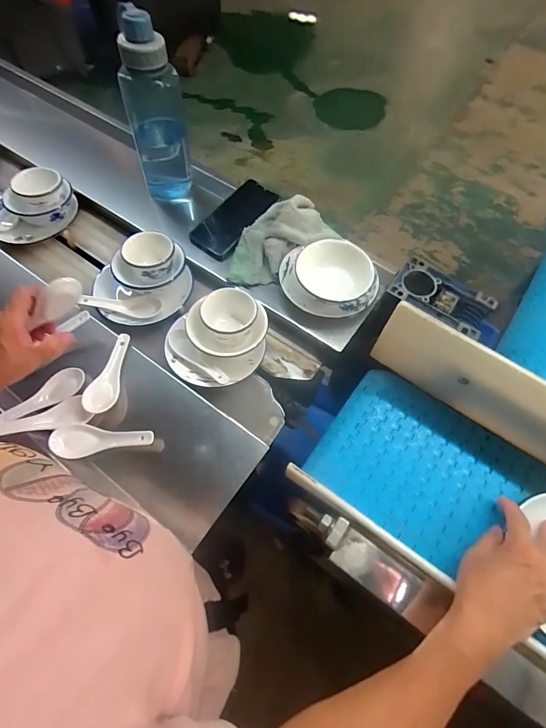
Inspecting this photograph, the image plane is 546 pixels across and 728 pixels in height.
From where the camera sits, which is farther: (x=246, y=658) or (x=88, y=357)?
(x=246, y=658)

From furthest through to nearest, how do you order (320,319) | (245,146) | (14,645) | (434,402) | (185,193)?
(245,146), (185,193), (320,319), (434,402), (14,645)

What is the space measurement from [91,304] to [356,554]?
0.497m

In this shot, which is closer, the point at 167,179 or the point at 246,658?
the point at 167,179

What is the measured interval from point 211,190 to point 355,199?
134.9cm

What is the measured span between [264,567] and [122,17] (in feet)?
4.116

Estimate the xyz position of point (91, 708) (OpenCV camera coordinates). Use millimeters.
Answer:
(-87, 164, 171)

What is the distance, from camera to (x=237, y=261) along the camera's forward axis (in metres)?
0.577

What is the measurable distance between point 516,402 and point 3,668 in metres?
0.465

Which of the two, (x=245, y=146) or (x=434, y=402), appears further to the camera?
(x=245, y=146)

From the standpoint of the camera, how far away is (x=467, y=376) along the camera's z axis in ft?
1.345

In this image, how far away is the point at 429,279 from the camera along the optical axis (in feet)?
1.761

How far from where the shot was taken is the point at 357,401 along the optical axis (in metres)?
0.492

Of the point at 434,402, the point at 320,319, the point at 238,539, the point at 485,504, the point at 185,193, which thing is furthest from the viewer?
the point at 238,539

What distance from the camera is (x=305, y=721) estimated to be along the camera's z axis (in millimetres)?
303

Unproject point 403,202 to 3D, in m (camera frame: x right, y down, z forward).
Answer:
(0.702, -0.869, 1.930)

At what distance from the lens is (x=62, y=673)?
173 mm

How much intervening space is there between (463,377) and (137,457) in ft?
1.346

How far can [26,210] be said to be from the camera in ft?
2.022

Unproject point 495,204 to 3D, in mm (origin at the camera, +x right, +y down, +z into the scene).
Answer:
(1161, -833, 1872)

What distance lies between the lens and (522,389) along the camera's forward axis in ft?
1.251

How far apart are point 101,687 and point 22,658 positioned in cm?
4.3

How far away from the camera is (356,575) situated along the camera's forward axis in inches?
14.77
